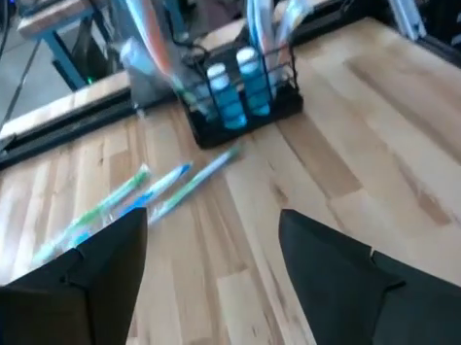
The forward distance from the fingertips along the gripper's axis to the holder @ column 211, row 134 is 327 mm.
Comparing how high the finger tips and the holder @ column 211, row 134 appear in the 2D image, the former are lower.
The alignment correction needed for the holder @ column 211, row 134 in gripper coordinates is 17 mm to the right and 42 mm down.
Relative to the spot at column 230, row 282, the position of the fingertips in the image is higher.
